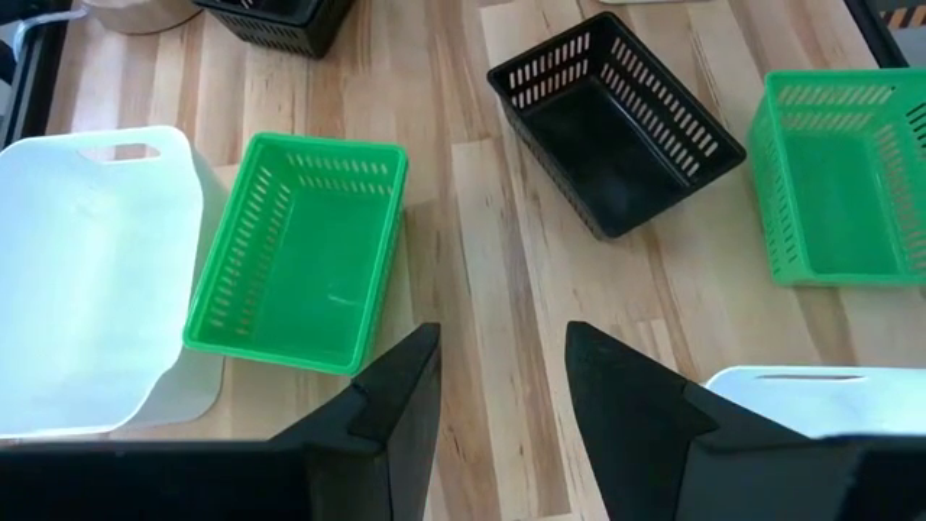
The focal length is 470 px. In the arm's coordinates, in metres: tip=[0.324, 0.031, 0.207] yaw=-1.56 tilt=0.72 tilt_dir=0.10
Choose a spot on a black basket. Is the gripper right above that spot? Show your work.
Black basket: at (631, 146)
Spot straight below the gripper: (510, 413)
Error right in the image: about 0.106 m
Error up in the image: about 0.208 m
Image right, in the arm's axes = (cos(yaw), sin(yaw)) = (cos(-1.56), sin(-1.56)) = (0.011, -1.000)
Image up, in the arm's axes = (-sin(yaw), cos(yaw)) = (1.000, 0.011)
Move = error right * image right + error up * image up = 0.106 * (0.011, -1.000) + 0.208 * (1.000, 0.011) = (0.209, -0.104) m
Goal = tip + move = (0.324, 0.031) + (0.209, -0.104) = (0.533, -0.073) m
Length of the move = sqrt(0.209^2 + (-0.104)^2) = 0.233 m
Lined up (within 0.02 m)? 0.233 >= 0.02, so no
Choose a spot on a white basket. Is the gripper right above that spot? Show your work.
White basket: at (107, 226)
Spot straight below the gripper: (510, 413)
Error right in the image: about -0.327 m
Error up in the image: about 0.149 m
Image right, in the arm's axes = (cos(yaw), sin(yaw)) = (cos(-1.56), sin(-1.56)) = (0.011, -1.000)
Image up, in the arm's axes = (-sin(yaw), cos(yaw)) = (1.000, 0.011)
Move = error right * image right + error up * image up = -0.327 * (0.011, -1.000) + 0.149 * (1.000, 0.011) = (0.145, 0.329) m
Goal = tip + move = (0.324, 0.031) + (0.145, 0.329) = (0.469, 0.360) m
Length of the move = sqrt(0.145^2 + 0.329^2) = 0.360 m
Lined up (within 0.02 m)? 0.360 >= 0.02, so no
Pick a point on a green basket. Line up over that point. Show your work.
Green basket: at (291, 291)
Spot straight below the gripper: (510, 413)
Error right in the image: about -0.164 m
Error up in the image: about 0.090 m
Image right, in the arm's axes = (cos(yaw), sin(yaw)) = (cos(-1.56), sin(-1.56)) = (0.011, -1.000)
Image up, in the arm's axes = (-sin(yaw), cos(yaw)) = (1.000, 0.011)
Move = error right * image right + error up * image up = -0.164 * (0.011, -1.000) + 0.090 * (1.000, 0.011) = (0.088, 0.165) m
Goal = tip + move = (0.324, 0.031) + (0.088, 0.165) = (0.412, 0.196) m
Length of the move = sqrt(0.088^2 + 0.165^2) = 0.187 m
Lined up before the move (within 0.02 m)? 0.187 >= 0.02, so no
